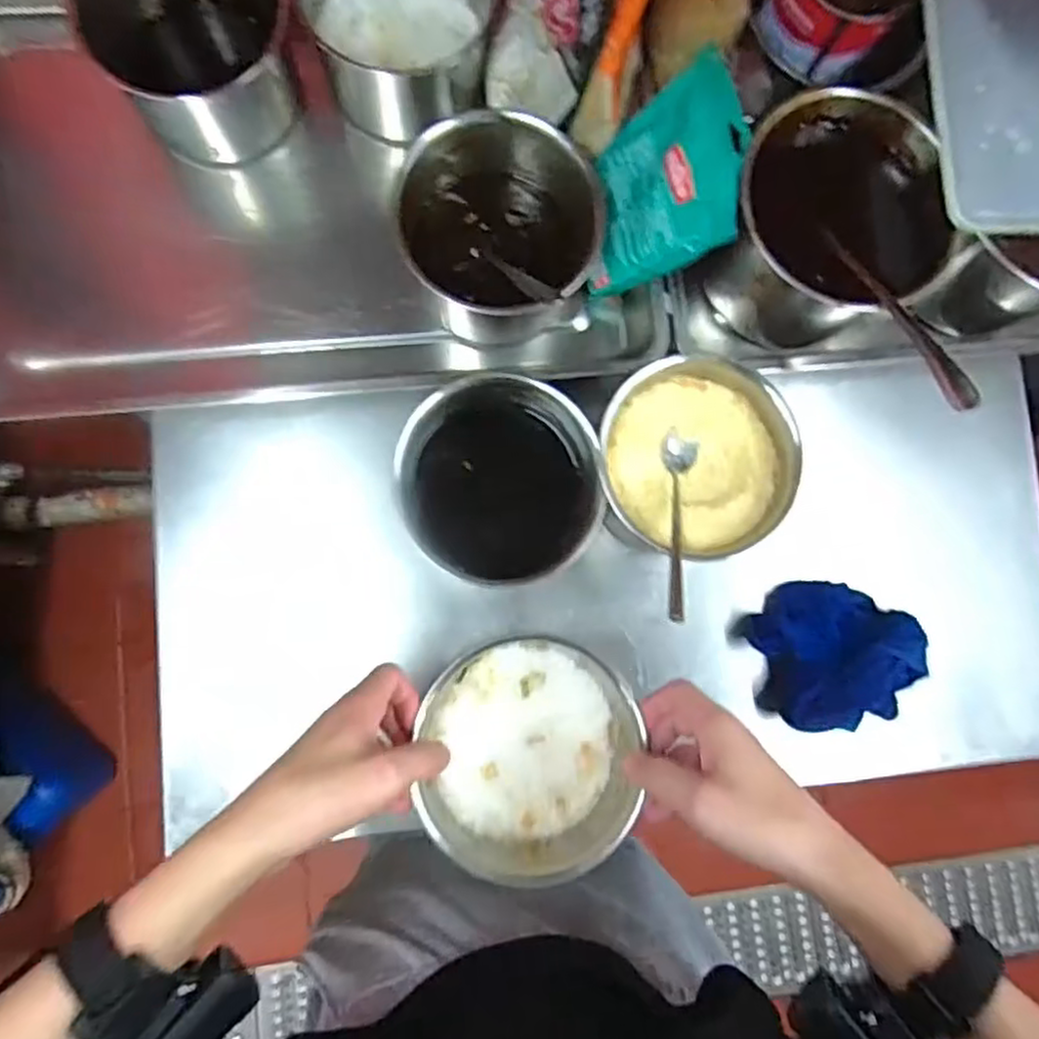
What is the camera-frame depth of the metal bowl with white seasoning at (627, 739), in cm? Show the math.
Edge pixels: (527, 634), (527, 888)
Real size parallel to the image plane ≈ 17.5 cm
Apparent size = 888 - 634 = 254 px
Focal length ≈ 720 px
Depth = focal length * real size / apparent size = 720 * 17.5 / 254 = 49.6 cm
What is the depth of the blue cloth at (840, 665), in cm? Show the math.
Edge pixels: (731, 639), (927, 639)
Real size parallel to the image plane ≈ 16.8 cm
Apparent size = 927 - 731 = 196 px
Depth = focal length * real size / apparent size = 720 * 16.8 / 196 = 61.7 cm
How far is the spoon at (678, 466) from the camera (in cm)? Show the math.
Edge pixels: (679, 436), (679, 623)
Real size parallel to the image plane ≈ 14.4 cm
Apparent size = 623 - 436 = 187 px
Depth = focal length * real size / apparent size = 720 * 14.4 / 187 = 55.4 cm
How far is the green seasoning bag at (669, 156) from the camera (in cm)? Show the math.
Edge pixels: (718, 49), (591, 294)
Real size parallel to the image plane ≈ 21.5 cm
Apparent size = sqrt((718 - 591)^2 + (294 - 49)^2) = 276 px
Depth = focal length * real size / apparent size = 720 * 21.5 / 276 = 56.1 cm
